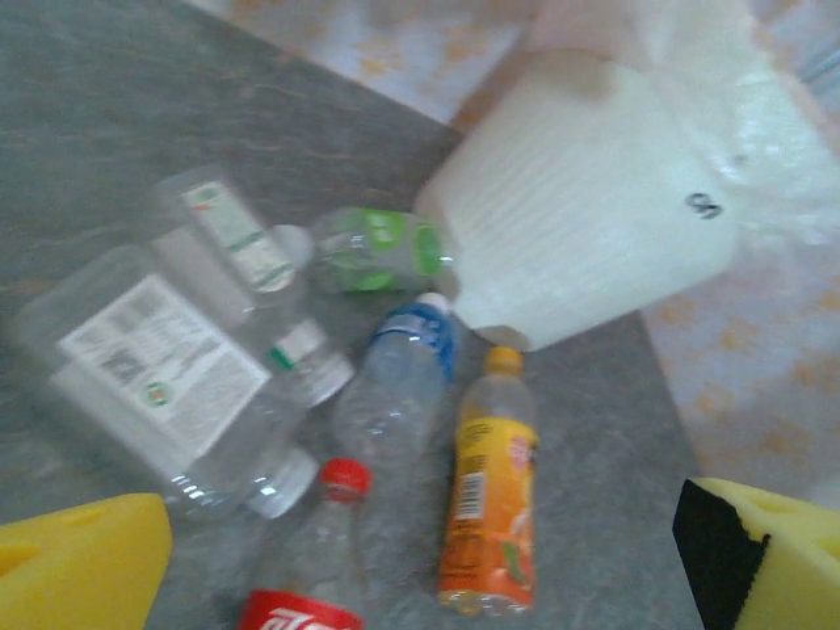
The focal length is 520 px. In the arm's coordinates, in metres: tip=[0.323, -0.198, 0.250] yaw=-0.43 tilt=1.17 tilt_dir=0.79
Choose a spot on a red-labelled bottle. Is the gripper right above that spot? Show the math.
Red-labelled bottle: at (310, 583)
Where the gripper would land: (116, 601)
Error right in the picture ≈ 0.078 m
Error up in the picture ≈ 0.010 m
Picture right, in the arm's axes = (cos(yaw), sin(yaw)) = (cos(-0.43), sin(-0.43)) = (0.909, -0.417)
Picture up, in the arm's axes = (-sin(yaw), cos(yaw)) = (0.417, 0.909)
Move = error right × picture right + error up × picture up = 0.078 × (0.909, -0.417) + 0.010 × (0.417, 0.909) = (0.075, -0.023) m
Target = tip + move = (0.323, -0.198) + (0.075, -0.023) = (0.398, -0.221) m
Length of the move = √(0.075² + (-0.023)²) = 0.078 m
Lined up (within 0.02 m)? 0.078 ≥ 0.02, so no
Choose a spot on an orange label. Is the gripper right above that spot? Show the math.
Orange label: at (488, 551)
Where the gripper would land: (116, 601)
Error right in the picture ≈ 0.199 m
Error up in the picture ≈ 0.036 m
Picture right, in the arm's axes = (cos(yaw), sin(yaw)) = (cos(-0.43), sin(-0.43)) = (0.909, -0.417)
Picture up, in the arm's axes = (-sin(yaw), cos(yaw)) = (0.417, 0.909)
Move = error right × picture right + error up × picture up = 0.199 × (0.909, -0.417) + 0.036 × (0.417, 0.909) = (0.196, -0.050) m
Target = tip + move = (0.323, -0.198) + (0.196, -0.050) = (0.519, -0.248) m
Length of the move = √(0.196² + (-0.050)²) = 0.202 m
Lined up (within 0.02 m)? 0.202 ≥ 0.02, so no
